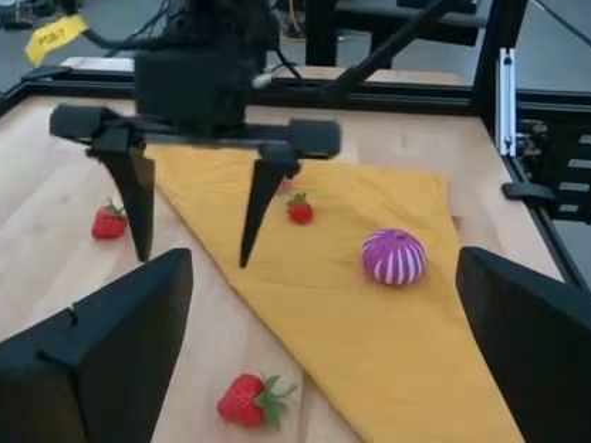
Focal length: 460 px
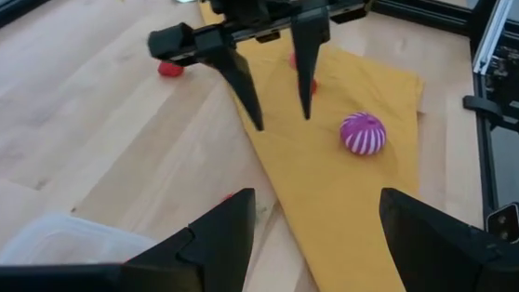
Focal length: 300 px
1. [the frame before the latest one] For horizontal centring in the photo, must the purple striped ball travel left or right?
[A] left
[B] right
A
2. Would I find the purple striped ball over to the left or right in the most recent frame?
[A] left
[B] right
B
